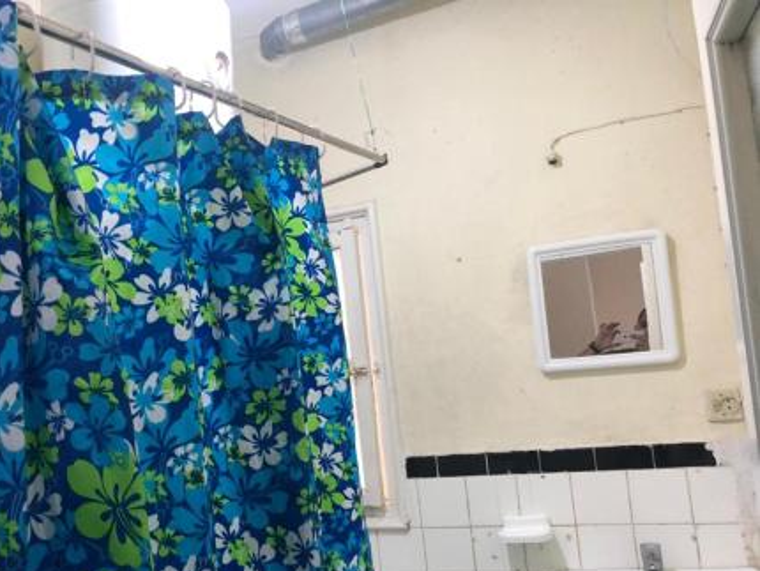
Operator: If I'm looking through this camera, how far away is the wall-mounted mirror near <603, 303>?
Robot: 2.1 m.
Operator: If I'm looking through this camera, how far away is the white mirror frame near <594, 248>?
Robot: 2.1 m.
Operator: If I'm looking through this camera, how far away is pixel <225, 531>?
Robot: 1.3 m.
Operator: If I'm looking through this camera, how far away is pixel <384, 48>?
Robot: 2.3 m.
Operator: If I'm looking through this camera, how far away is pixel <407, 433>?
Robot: 2.3 m.
